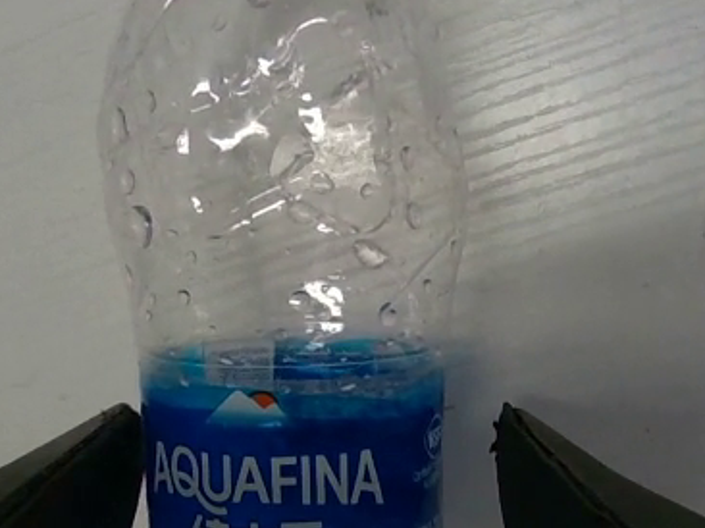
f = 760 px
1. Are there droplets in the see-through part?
Yes, quite a few
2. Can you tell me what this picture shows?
A clear plastic bottle with a blue label sits against a pale, grained surface, with two dark gripper fingers on either side.
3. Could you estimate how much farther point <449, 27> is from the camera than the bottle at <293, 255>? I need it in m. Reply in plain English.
Depth difference is 0.041 m.
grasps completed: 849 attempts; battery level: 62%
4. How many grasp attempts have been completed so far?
849 attempts
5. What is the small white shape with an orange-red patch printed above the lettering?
A mountain logo
